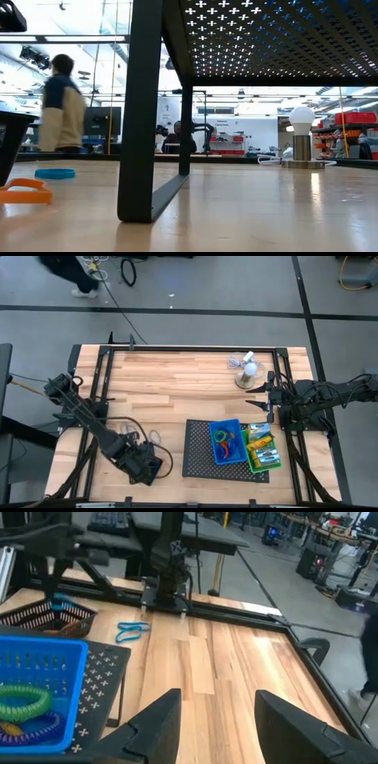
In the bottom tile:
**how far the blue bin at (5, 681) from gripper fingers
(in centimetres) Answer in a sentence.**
The blue bin at (5, 681) lies roughly 21.3 cm from the fingertips.

